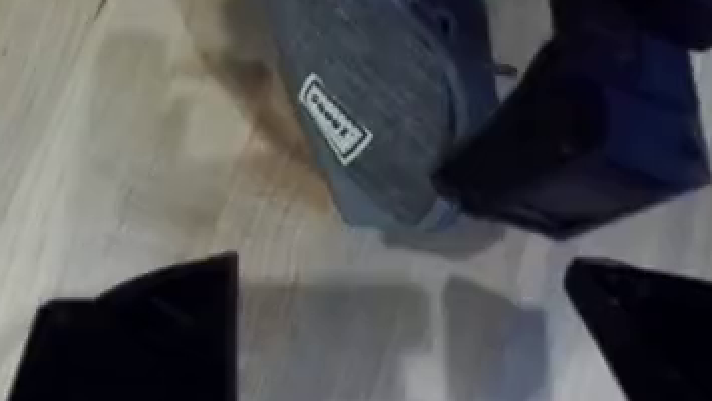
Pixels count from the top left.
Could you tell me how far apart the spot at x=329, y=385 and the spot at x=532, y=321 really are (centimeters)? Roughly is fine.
~10 cm
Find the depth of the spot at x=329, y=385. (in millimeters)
~321 mm
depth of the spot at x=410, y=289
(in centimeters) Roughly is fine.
~34 cm
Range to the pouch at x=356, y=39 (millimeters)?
~286 mm
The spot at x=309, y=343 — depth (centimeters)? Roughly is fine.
~32 cm
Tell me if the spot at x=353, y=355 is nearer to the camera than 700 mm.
yes
